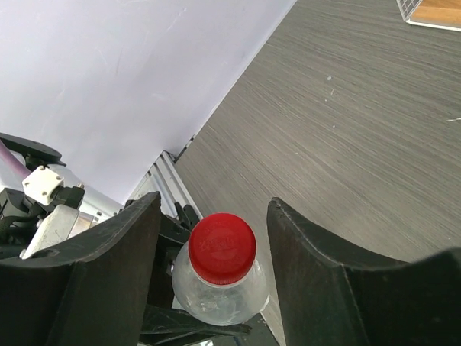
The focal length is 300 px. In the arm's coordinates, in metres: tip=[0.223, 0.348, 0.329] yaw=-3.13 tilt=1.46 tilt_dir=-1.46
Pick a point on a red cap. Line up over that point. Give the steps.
Red cap: pixel (222, 247)
Going straight down, the gripper lands at: (394, 286)
Offset right in the picture ≈ 0.006 m (measured in the arm's xy plane; from this camera angle, the point appears left of the landing spot)
Offset up in the picture ≈ -0.024 m (measured in the arm's xy plane; from this camera angle, the point appears above the landing spot)
Picture right, in the arm's axes = (cos(yaw), sin(yaw)) = (cos(-3.13), sin(-3.13)) = (-1.000, -0.012)
Picture up, in the arm's axes = (-sin(yaw), cos(yaw)) = (0.012, -1.000)
Move = offset right × picture right + offset up × picture up = 0.006 × (-1.000, -0.012) + (-0.024) × (0.012, -1.000) = (-0.006, 0.024) m
Target = tip + move = (0.223, 0.348) + (-0.006, 0.024) = (0.217, 0.372) m
Distance to move = √((-0.006)² + 0.024²) = 0.025 m
Lined up already (within 0.02 m)? 0.025 ≥ 0.02, so no
